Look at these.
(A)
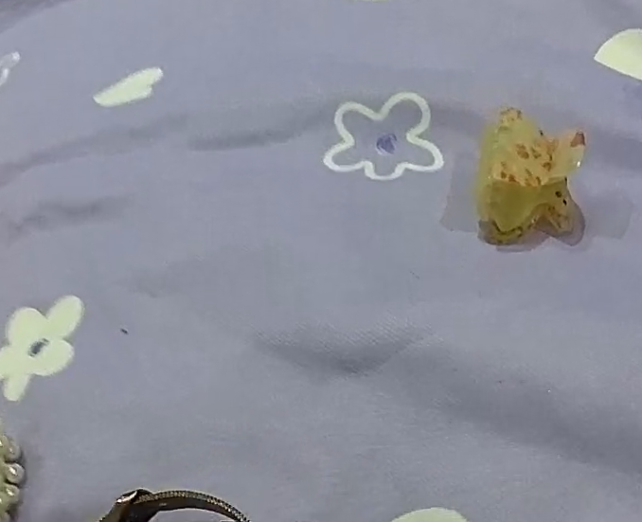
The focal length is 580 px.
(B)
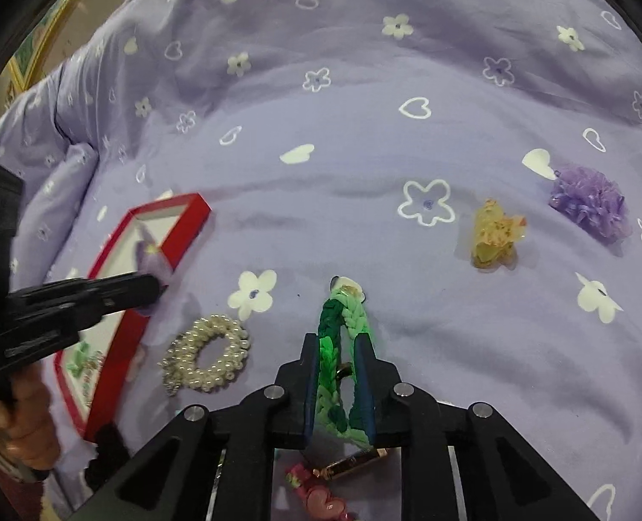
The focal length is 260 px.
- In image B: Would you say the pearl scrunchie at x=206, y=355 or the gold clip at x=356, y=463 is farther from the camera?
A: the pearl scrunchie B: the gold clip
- A
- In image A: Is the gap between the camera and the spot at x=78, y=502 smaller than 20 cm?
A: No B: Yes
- B
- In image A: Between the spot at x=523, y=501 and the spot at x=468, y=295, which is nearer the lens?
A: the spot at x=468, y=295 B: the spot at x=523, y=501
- B
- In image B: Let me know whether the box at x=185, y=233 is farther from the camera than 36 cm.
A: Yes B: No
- B
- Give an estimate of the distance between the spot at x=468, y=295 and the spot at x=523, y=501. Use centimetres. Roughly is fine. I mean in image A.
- 6 cm
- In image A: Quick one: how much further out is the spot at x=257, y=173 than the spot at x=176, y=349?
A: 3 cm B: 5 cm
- B
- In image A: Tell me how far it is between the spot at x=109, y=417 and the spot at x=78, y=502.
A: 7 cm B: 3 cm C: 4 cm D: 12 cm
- B
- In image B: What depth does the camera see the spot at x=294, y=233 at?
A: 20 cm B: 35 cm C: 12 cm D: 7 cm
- A
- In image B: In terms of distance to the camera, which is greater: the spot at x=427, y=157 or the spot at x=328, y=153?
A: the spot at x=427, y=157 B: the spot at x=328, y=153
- B
